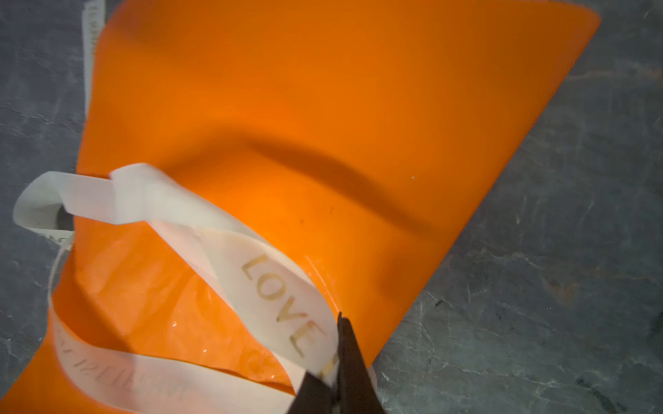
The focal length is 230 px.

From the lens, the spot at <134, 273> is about 15.7 cm away.
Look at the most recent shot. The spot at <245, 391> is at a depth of 14.1 cm.
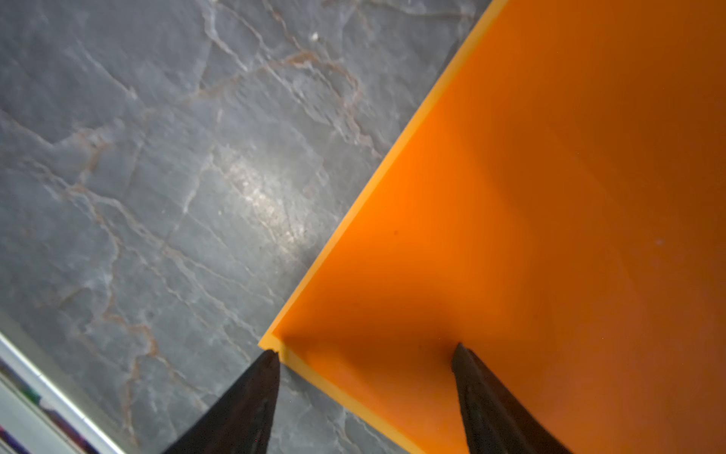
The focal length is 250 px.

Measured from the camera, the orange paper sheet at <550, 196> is 8.5 cm away.
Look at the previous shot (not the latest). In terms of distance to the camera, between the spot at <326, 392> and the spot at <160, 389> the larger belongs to the spot at <160, 389>.
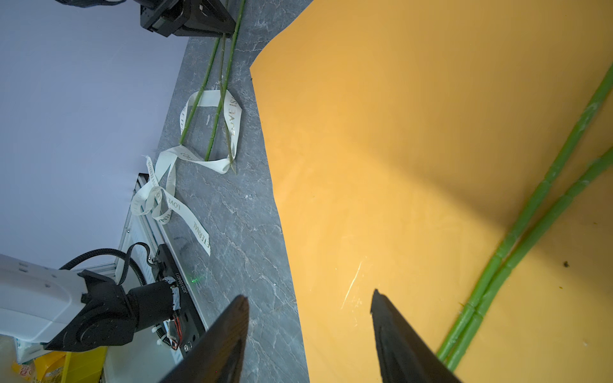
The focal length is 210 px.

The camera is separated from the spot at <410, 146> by 17.3 cm.
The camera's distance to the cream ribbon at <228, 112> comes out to 31.6 cm.
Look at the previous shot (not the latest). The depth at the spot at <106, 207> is 9.5 cm.
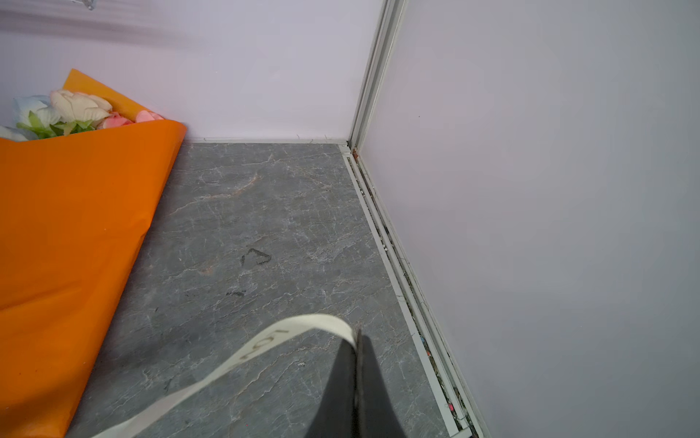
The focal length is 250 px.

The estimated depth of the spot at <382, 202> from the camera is 63.2 cm.
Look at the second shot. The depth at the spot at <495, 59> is 7.9 cm.
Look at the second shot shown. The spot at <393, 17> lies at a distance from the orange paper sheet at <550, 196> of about 7.4 cm.
